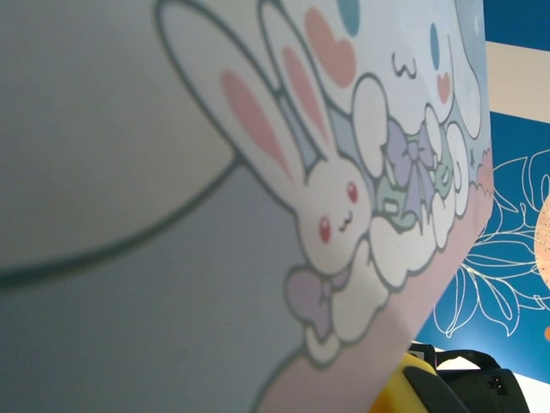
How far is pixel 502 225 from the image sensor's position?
56.9cm

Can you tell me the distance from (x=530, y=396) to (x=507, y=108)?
0.488 m

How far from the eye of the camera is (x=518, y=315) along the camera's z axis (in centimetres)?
56.9

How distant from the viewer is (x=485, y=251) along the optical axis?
575 mm

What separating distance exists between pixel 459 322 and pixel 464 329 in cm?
1.4

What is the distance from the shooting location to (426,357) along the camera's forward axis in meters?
0.176

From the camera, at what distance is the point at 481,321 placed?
58.0cm

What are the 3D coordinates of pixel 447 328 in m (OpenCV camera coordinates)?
(0.303, 0.215, 0.591)

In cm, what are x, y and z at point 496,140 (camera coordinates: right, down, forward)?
(37.5, -11.1, 56.8)

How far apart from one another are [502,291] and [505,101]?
0.322 meters

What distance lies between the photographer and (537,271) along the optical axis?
56.2cm

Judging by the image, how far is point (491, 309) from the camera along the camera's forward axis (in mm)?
576

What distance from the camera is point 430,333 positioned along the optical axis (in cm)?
59.7

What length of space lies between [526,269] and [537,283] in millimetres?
28

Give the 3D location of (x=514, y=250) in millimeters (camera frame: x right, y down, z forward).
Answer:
(405, 76, 567)

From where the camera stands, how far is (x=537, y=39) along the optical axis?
1.810ft
